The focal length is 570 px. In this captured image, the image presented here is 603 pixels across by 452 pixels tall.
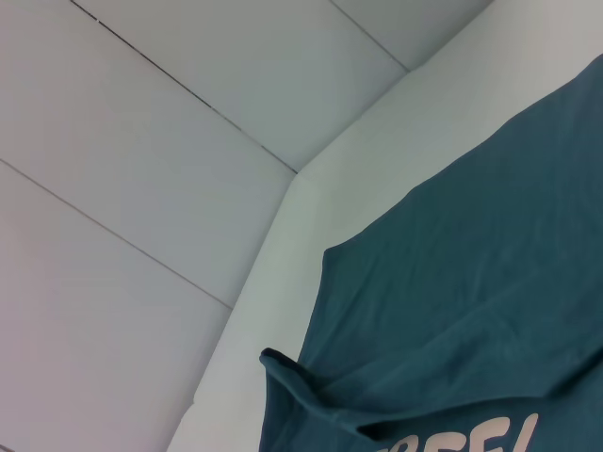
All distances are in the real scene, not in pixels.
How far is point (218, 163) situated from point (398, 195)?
0.558 metres

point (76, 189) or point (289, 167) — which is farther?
point (289, 167)

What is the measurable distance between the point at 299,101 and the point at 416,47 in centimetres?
26.7

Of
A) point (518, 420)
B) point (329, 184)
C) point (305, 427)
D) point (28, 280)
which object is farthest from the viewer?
point (329, 184)

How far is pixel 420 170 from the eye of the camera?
730mm

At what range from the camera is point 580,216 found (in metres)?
0.427

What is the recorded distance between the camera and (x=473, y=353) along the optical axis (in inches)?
17.16

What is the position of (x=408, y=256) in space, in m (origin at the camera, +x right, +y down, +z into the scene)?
(0.109, 0.031, 0.616)

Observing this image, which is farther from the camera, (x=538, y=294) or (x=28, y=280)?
(x=28, y=280)

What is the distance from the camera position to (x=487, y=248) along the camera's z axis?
0.503 m

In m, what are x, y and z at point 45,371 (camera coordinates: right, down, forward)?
(-0.392, 0.215, 0.863)

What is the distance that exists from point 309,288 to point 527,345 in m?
0.443

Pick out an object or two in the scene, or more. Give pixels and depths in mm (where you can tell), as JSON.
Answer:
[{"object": "shirt", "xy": [471, 283], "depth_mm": 491}, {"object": "lettering", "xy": [471, 441]}]

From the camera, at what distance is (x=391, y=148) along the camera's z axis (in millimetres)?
880

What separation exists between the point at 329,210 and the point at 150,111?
0.452 metres

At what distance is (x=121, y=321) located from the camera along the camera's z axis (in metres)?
0.957

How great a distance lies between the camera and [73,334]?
90.6cm

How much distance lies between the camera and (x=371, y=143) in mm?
979
